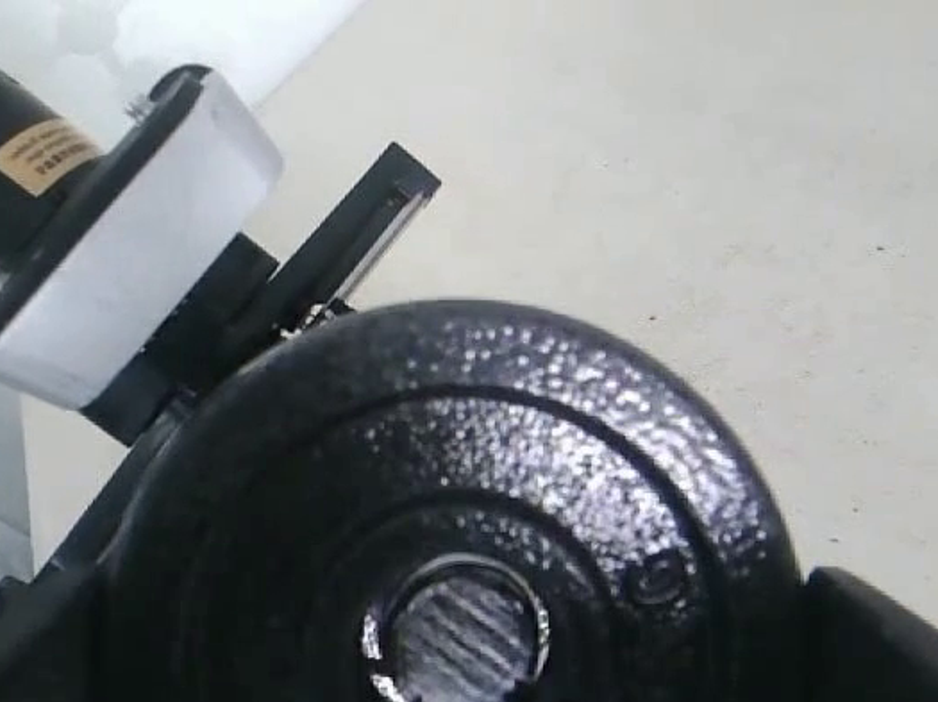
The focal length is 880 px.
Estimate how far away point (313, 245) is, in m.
0.254
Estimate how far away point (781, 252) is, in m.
0.397
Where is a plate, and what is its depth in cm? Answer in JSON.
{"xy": [451, 590], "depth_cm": 9.9}
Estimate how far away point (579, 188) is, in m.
0.512
